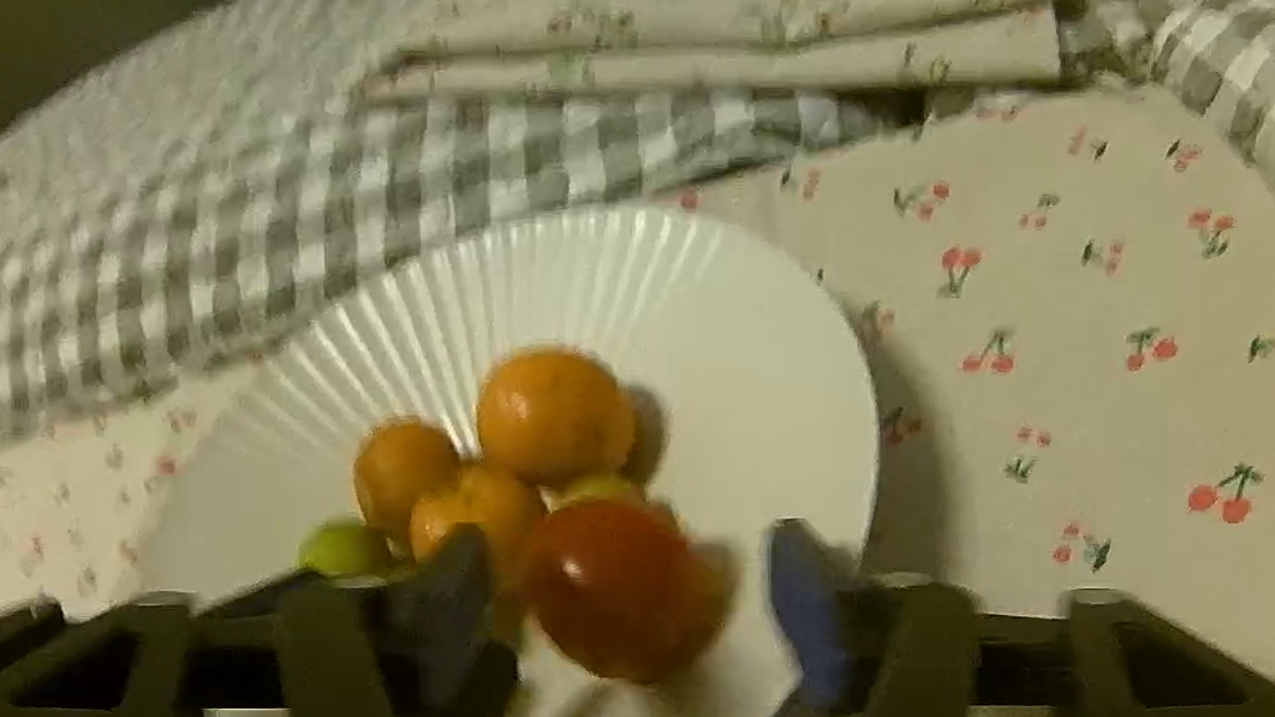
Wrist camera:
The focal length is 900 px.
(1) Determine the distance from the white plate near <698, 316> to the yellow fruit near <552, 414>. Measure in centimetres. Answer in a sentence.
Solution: The straight-line distance between the white plate near <698, 316> and the yellow fruit near <552, 414> is 5.0 centimetres.
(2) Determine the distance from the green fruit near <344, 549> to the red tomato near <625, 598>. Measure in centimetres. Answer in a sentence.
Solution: The straight-line distance between the green fruit near <344, 549> and the red tomato near <625, 598> is 8.5 centimetres.
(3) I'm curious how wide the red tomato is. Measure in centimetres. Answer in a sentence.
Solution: The real-world width of the red tomato is close to 4.4 centimetres.
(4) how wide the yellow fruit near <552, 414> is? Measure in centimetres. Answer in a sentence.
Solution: To fit around the yellow fruit near <552, 414>, the fingers should spread 4.1 centimetres.
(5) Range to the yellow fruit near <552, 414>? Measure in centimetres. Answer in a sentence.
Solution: The camera is separated from the yellow fruit near <552, 414> by 22.6 centimetres.
